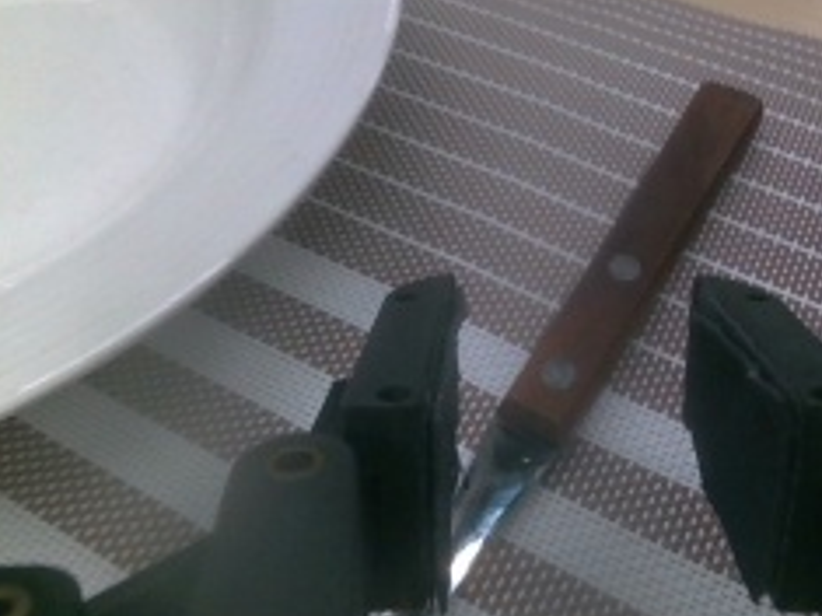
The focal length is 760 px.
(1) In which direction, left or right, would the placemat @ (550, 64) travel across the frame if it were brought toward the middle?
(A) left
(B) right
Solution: A
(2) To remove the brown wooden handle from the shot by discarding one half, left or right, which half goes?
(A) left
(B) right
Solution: B
